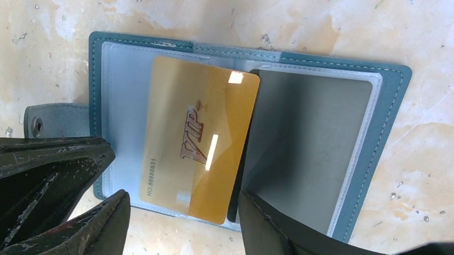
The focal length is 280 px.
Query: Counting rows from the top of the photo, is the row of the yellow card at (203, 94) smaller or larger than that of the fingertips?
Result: smaller
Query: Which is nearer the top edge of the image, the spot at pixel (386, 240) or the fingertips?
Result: the fingertips
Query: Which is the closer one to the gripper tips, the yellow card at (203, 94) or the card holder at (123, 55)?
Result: the yellow card
